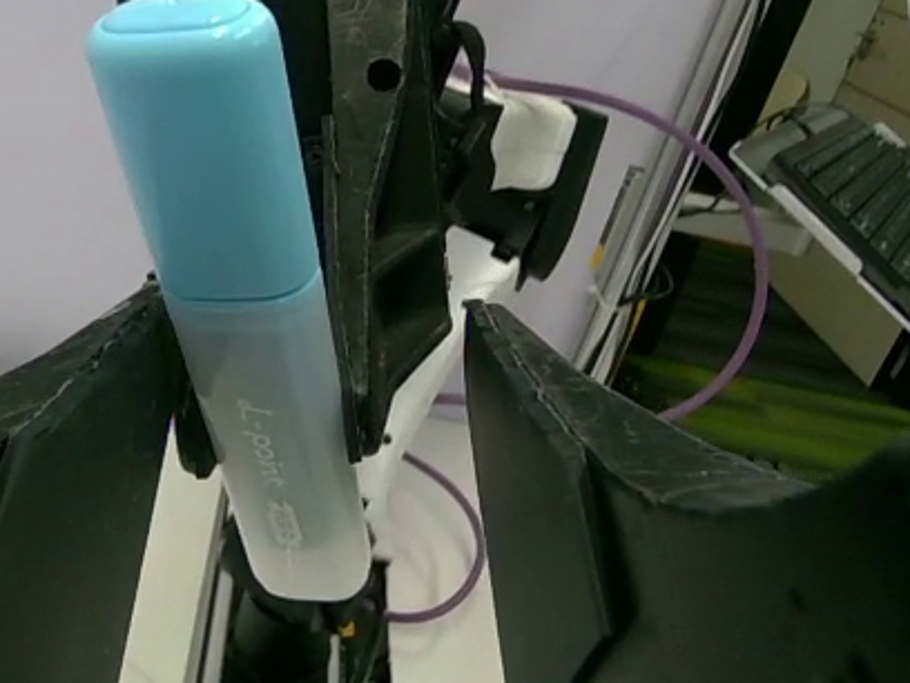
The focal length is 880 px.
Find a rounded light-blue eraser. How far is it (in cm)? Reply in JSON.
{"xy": [188, 65], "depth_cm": 10.0}
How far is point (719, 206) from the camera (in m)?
0.79
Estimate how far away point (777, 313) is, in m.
3.54
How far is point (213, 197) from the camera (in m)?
0.11
